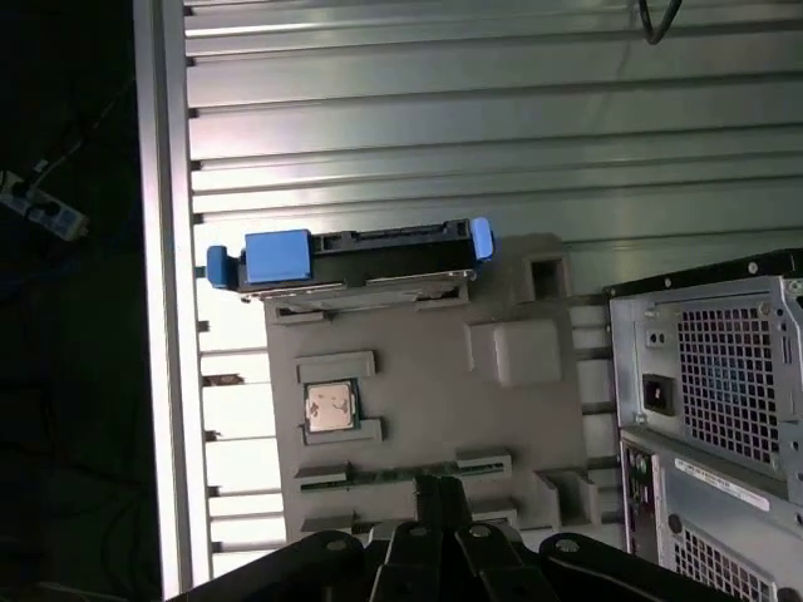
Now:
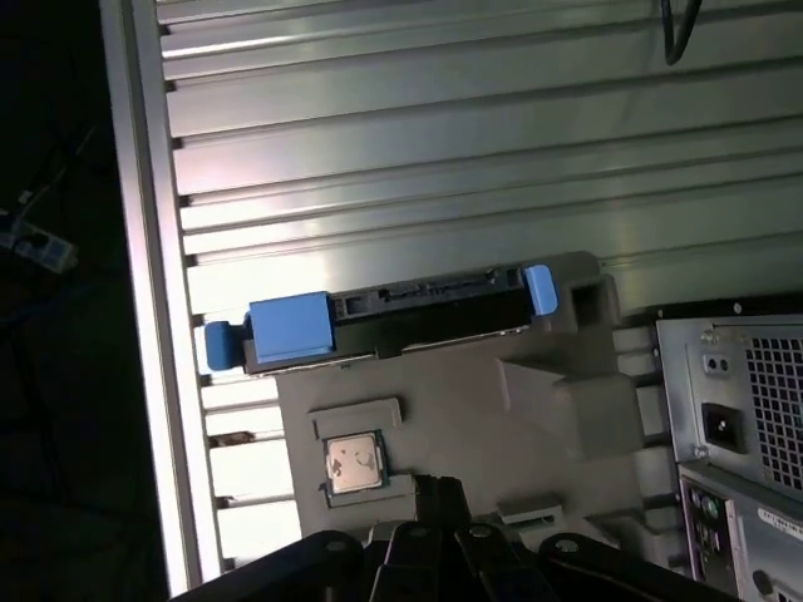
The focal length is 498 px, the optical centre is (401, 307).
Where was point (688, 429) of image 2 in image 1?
[631, 398]
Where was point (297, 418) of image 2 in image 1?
[283, 362]
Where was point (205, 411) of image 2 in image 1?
[201, 354]
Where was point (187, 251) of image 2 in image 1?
[195, 210]
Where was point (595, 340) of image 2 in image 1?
[552, 312]
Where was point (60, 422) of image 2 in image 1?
[60, 384]
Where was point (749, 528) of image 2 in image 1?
[669, 478]
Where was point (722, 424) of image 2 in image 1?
[657, 391]
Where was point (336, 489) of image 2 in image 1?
[313, 428]
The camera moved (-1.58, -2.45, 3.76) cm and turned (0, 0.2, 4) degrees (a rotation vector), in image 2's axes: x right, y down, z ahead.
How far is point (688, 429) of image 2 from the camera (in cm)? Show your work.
In image 1: (631, 398)
Lens distortion: small
Without the rotation = (631, 398) rotated by (0, -0.2, -4) degrees = (635, 382)
Parallax in x = 635 - 688 = -53 px
Pixels from centre = 635 - 401 = 234 px
Depth = (focal length × move right - pixels from centre × move ahead) / parallax = (498 × (-1.58) - 234 × 3.76) / (-53) = (-786.84 - 879.84) / (-53) = -1666.68 / (-53) = 31.4 cm
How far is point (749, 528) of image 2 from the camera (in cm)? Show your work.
In image 1: (669, 478)
Lens distortion: small
Without the rotation = (669, 478) rotated by (0, -0.2, -4) degrees = (678, 459)
Parallax in x = 678 - 749 = -71 px
Pixels from centre = 678 - 401 = 277 px
Depth = (focal length × move right - pixels from centre × move ahead) / parallax = (498 × (-1.58) - 277 × 3.76) / (-71) = (-786.84 - 1041.52) / (-71) = -1828.36 / (-71) = 25.8 cm
